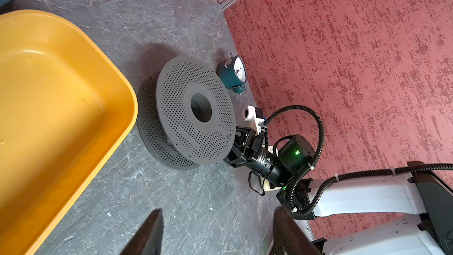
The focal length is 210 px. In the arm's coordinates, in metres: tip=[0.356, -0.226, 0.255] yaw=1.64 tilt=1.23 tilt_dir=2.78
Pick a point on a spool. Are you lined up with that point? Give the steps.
Spool: at (181, 98)
Where the gripper would land if lowered vertically: (46, 234)
Error right in the image ≈ 0.110 m
Error up in the image ≈ 0.191 m
Image right, in the arm's axes = (cos(yaw), sin(yaw)) = (cos(1.64), sin(1.64)) = (-0.069, 0.998)
Image up, in the arm's axes = (-sin(yaw), cos(yaw)) = (-0.998, -0.069)
Move = error right × image right + error up × image up = 0.110 × (-0.069, 0.998) + 0.191 × (-0.998, -0.069) = (-0.198, 0.097) m
Target = tip + move = (0.356, -0.226) + (-0.198, 0.097) = (0.158, -0.129) m
Length of the move = √((-0.198)² + 0.097²) = 0.220 m
Lined up (within 0.02 m)? 0.220 ≥ 0.02, so no
